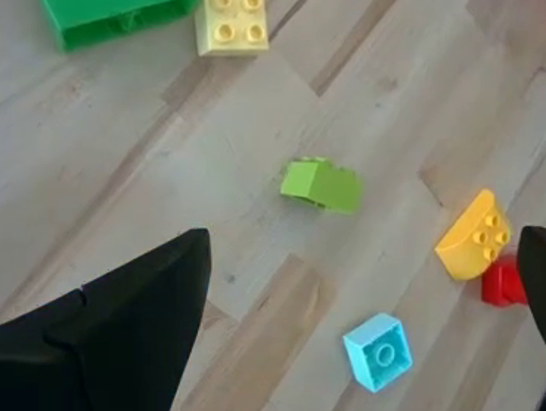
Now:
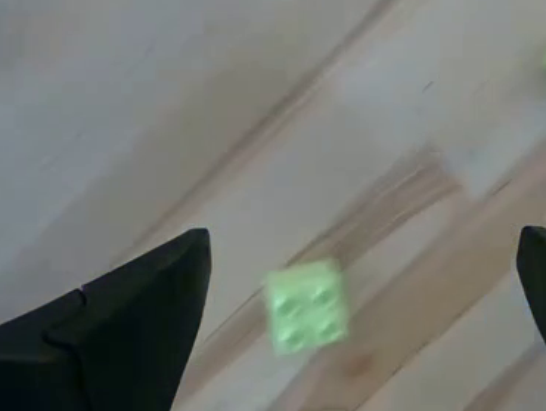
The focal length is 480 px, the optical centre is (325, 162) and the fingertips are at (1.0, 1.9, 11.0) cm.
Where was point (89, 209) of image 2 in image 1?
out of view
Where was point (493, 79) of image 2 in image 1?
[237, 213]
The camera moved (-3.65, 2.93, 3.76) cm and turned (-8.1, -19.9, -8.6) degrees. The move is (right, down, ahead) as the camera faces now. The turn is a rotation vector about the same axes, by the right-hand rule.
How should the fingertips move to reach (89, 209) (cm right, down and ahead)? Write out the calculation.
Same point in image 1: out of view, so can't triangulate
Depth ~ 20.5 cm
Right of the camera = (x - centre x) * depth / focal length = (89 - 325) * 20.5 / 480 = -10.1 cm
Down from the camera = (y - centre y) * depth / focal length = (209 - 162) * 20.5 / 480 = 2.0 cm
Offset = (right, down, depth) - fingertips = (-10.1, 2.0, 20.5) - (1.0, 1.9, 11.0) = (-11.1, 0.1, 9.5) cm
Between the fingers? no
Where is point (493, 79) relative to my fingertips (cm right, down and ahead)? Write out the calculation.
Same point in image 1: (237, 213)
Lens distortion: small
Corrected for the turn = (237, 213) rotated by (8.1, 19.9, 8.6) degrees = (404, 143)
Shift in x = 404 - 493 = -89 px
Pixels from centre = 404 - 325 = 79 px
Depth = (focal length * move right - pixels from centre * move ahead) / shift = (480 * (-3.65) - 79 * 3.76) / (-89) = (-1752 - 297.04) / (-89) = -2049.04 / (-89) = 23.0 cm
Right of the camera = (x - centre x) * depth / focal length = (493 - 325) * 23.0 / 480 = 8.1 cm
Down from the camera = (y - centre y) * depth / focal length = (79 - 162) * 23.0 / 480 = -4.0 cm
Offset = (right, down, depth) - fingertips = (8.1, -4.0, 23.0) - (1.0, 1.9, 11.0) = (7.1, -5.9, 12.0) cm
Between the fingers? no
